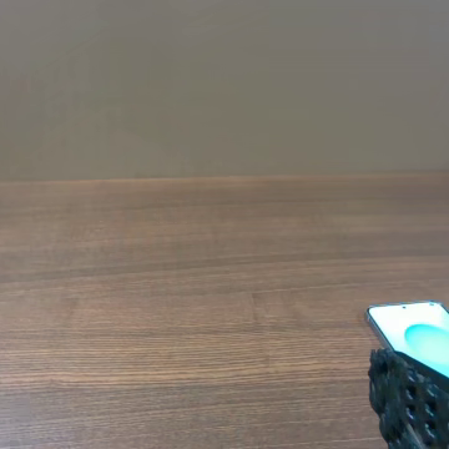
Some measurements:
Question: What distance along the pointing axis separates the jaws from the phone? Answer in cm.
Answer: 19.4 cm

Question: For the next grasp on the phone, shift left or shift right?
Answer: Right

